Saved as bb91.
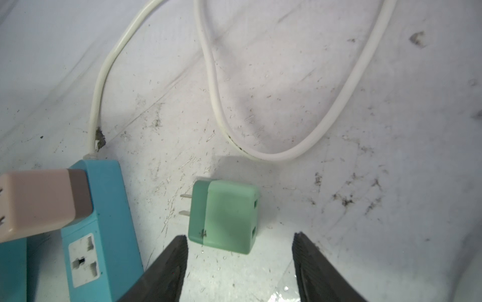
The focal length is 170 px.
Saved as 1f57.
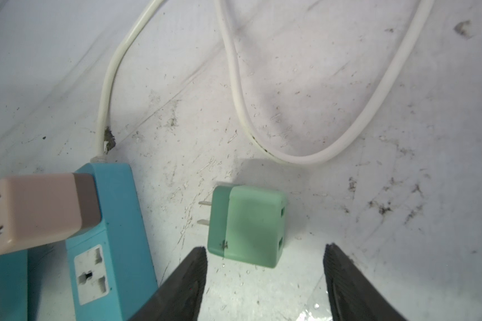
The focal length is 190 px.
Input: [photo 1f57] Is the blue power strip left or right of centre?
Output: left
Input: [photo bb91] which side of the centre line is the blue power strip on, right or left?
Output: left
